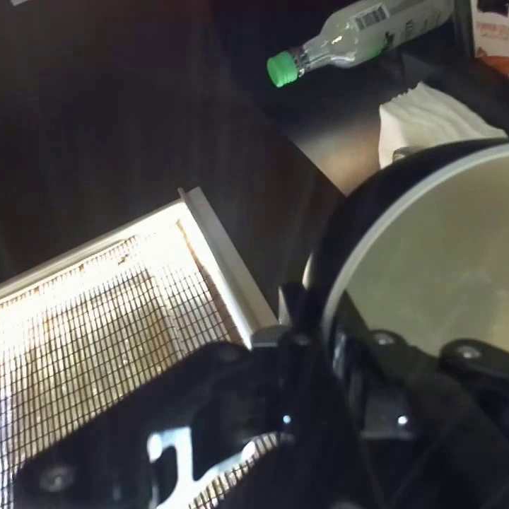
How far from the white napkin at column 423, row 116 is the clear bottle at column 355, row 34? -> Best guess: 9.1 centimetres.
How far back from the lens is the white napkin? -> Estimated at 43.3 centimetres.
